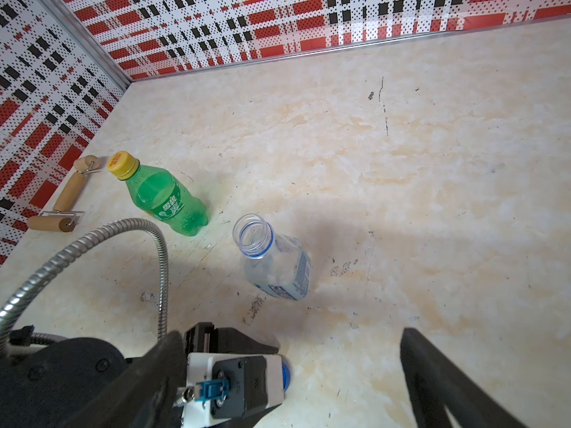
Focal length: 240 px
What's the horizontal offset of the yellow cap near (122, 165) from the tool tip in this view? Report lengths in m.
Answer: Left: 0.206 meters
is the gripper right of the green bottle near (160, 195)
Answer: Yes
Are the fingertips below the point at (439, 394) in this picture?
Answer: No
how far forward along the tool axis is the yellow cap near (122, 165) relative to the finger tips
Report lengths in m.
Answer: 0.214 meters
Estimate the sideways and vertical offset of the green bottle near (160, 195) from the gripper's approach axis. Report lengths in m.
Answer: Left: 0.183 meters, down: 0.041 meters
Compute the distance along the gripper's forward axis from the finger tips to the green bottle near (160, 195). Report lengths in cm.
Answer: 23.7 centimeters
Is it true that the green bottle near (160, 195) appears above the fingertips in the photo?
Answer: Yes
